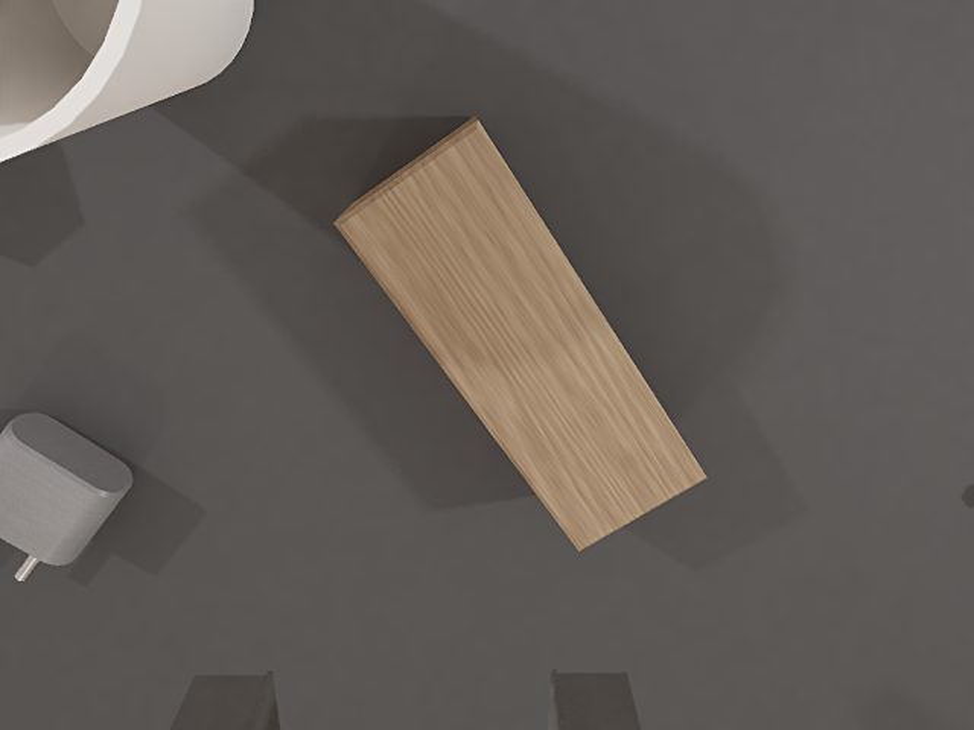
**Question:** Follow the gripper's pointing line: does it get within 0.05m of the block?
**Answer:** Yes

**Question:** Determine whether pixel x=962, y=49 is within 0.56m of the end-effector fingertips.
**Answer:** Yes

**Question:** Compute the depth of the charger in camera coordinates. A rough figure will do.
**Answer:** Around 0.23m

